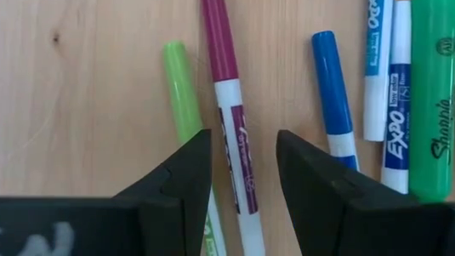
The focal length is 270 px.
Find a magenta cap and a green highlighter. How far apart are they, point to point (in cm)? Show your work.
Magenta cap: pixel (218, 31), depth ≈ 11.9 cm
Green highlighter: pixel (435, 85), depth ≈ 12.1 cm
Offset across the image ≈ 10.0 cm
Depth offset = 12.1 − 11.9 = 0.2 cm
Straight-line distance = √(offset across the image² + depth offset²) = √(10.0² + 0.2²) = 10.0 cm
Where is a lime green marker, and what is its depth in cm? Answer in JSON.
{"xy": [183, 96], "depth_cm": 11.7}
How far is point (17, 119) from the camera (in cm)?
11.6
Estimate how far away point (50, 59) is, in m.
0.12
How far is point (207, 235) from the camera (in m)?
0.12
